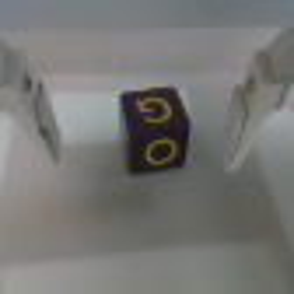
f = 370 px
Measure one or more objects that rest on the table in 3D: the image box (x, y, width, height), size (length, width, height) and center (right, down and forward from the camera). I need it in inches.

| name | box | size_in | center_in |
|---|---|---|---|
| dark purple cube | [119, 88, 70, 87] | [1.4, 1.4, 1.4] | [0.1, -0.3, 8.7] |

